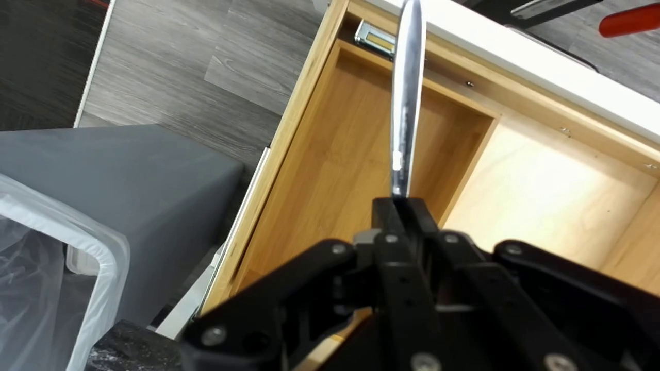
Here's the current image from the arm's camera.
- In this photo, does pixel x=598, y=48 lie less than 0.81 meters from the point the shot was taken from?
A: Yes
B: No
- B
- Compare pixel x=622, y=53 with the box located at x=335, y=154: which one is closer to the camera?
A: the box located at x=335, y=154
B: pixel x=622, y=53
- A
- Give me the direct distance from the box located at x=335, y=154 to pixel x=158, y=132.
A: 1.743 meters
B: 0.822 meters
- B
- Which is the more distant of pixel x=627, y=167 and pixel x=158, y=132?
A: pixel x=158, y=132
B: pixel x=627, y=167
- A
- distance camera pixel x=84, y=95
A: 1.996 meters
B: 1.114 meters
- B
